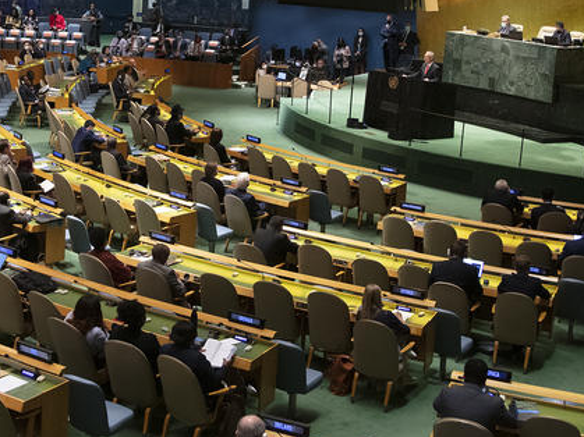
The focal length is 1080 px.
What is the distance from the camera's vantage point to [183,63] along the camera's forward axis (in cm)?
2742

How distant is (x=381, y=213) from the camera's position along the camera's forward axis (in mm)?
14741

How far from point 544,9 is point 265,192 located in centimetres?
1105

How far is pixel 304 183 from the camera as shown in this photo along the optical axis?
49.6 ft

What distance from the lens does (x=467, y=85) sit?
19856mm

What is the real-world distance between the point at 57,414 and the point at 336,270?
4109 millimetres

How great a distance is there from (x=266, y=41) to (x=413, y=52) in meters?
7.26

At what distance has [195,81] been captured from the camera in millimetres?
27471

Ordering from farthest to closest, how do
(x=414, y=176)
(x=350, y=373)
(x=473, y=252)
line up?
1. (x=414, y=176)
2. (x=473, y=252)
3. (x=350, y=373)

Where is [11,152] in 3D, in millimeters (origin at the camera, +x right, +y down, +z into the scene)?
(-3844, -908, 14612)

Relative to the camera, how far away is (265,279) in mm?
9908

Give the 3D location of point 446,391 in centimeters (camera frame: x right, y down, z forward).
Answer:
(100, 111, 714)

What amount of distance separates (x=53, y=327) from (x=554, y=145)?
39.7 feet

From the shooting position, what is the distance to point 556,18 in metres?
22.2

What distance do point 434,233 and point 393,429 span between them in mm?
3970

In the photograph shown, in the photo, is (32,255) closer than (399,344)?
No

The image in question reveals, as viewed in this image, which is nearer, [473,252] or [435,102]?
[473,252]

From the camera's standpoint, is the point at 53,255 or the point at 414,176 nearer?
the point at 53,255

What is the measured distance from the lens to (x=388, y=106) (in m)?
18.8

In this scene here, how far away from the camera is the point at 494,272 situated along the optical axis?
10686 mm

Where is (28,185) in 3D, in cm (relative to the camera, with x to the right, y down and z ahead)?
(-329, -41, 1335)

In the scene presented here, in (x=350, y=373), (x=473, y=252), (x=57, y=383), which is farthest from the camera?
(x=473, y=252)

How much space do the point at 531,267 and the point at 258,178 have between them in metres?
4.68
